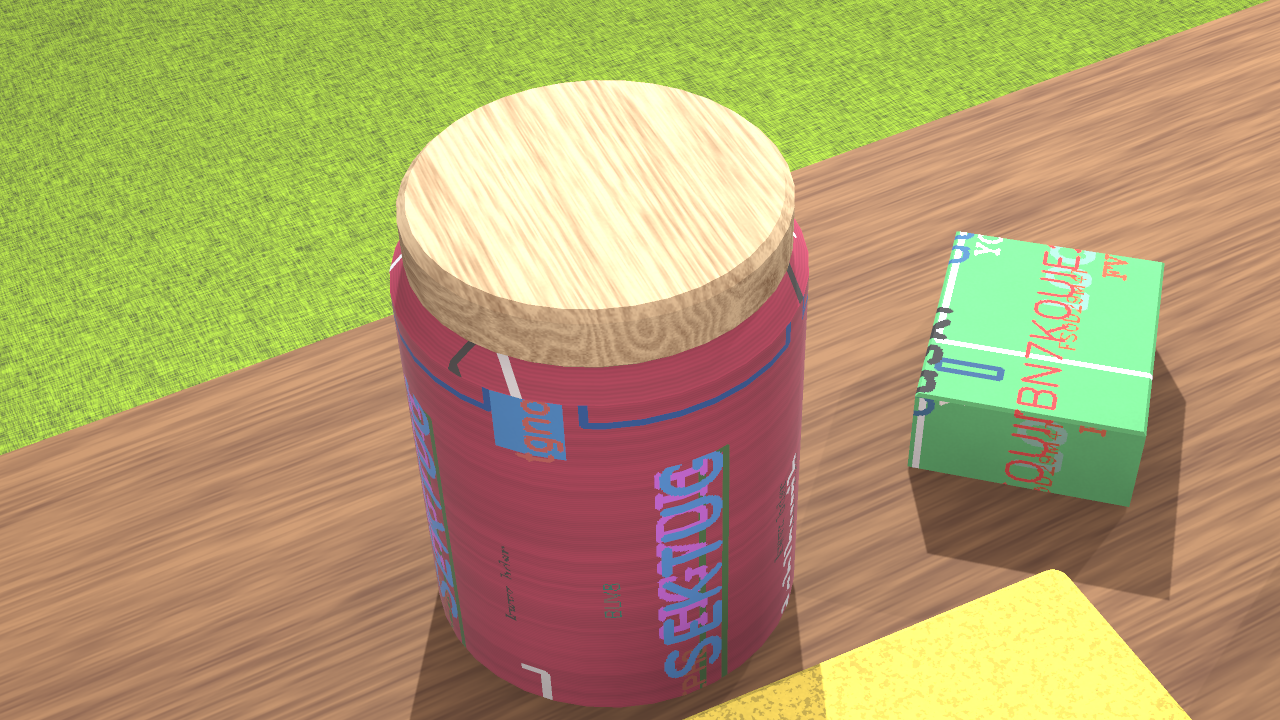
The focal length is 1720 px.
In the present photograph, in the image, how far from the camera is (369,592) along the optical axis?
437mm

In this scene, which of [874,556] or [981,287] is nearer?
[874,556]

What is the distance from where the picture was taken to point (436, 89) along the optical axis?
2.20 meters

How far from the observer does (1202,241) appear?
532 mm

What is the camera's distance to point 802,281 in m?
0.36

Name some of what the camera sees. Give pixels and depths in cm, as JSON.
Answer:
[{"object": "jar", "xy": [605, 385], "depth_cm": 33.6}]

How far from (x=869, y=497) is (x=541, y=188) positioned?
0.15 m

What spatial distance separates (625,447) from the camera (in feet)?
1.13

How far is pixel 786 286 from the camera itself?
0.36 m

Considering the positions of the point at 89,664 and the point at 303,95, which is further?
the point at 303,95

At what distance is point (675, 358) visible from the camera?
13.33 inches

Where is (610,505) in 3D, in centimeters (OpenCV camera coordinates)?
(-0.6, 3.0, 35.5)

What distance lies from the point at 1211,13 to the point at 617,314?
7.058 ft

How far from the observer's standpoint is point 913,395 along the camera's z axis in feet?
1.59

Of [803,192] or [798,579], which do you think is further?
[803,192]

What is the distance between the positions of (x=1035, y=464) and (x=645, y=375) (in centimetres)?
15.4

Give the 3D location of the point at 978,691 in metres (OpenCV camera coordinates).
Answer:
(0.071, 0.070, 0.363)

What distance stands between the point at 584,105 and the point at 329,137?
1.81m
